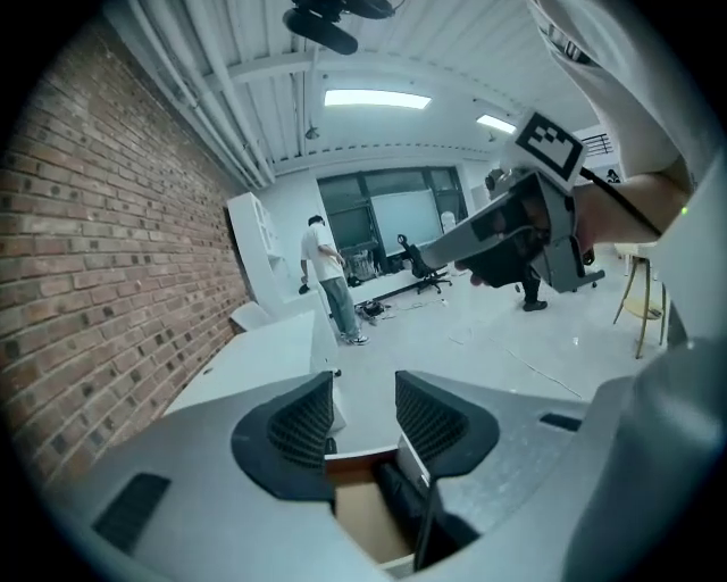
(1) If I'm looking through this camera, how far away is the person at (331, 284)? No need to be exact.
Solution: ~1.8 m
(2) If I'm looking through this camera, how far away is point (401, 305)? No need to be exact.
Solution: ~2.7 m
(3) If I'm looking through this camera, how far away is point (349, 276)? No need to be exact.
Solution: ~3.4 m
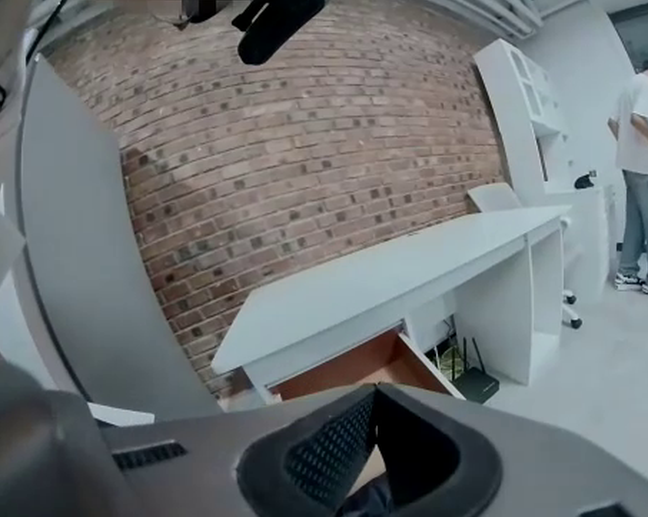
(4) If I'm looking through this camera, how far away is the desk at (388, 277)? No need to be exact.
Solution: ~0.4 m
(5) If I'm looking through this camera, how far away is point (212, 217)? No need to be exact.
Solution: ~0.8 m
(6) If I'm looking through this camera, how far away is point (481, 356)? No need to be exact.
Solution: ~0.8 m
